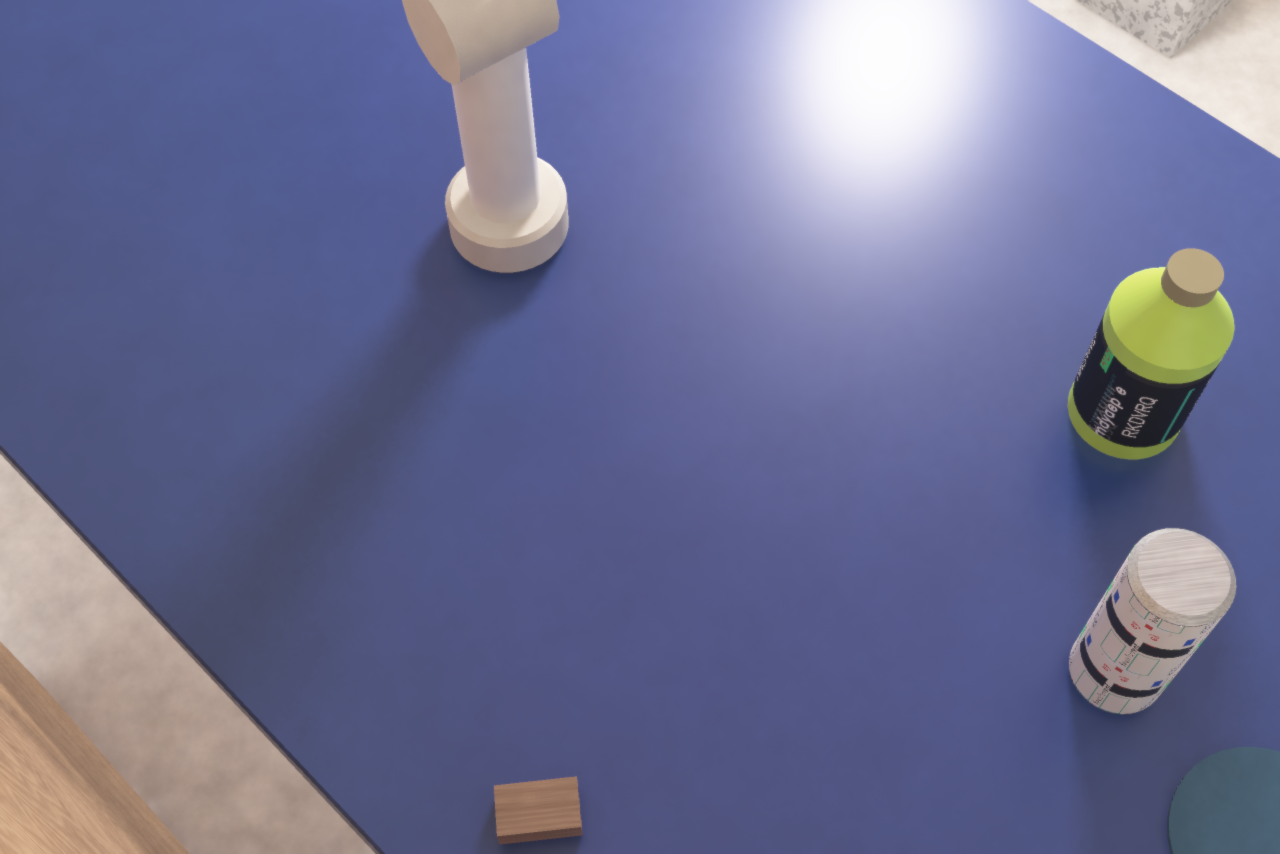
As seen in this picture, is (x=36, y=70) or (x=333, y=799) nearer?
(x=333, y=799)

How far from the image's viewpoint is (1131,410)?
904mm

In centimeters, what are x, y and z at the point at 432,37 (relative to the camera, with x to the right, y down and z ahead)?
(-11.5, -21.5, 85.9)

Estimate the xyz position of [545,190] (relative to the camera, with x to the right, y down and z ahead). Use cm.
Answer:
(-6.2, -15.4, 101.3)

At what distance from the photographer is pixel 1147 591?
760 millimetres

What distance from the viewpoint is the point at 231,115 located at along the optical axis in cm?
109.3

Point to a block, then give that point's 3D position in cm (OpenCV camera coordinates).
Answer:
[537,810], at (-5.5, 20.4, 82.7)

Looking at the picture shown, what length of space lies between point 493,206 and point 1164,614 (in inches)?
18.77

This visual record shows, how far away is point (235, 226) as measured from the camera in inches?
41.11

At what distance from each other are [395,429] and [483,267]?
129 millimetres

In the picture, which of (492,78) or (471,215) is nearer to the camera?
(492,78)

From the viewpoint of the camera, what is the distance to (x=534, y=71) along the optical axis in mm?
1111

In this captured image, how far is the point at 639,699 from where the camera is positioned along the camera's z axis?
87.5 centimetres

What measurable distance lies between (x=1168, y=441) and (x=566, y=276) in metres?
0.39

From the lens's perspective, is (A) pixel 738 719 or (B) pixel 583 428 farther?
(B) pixel 583 428

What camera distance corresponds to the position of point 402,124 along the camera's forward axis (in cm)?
108.8

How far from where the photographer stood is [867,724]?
0.87m

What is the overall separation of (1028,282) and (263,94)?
547mm
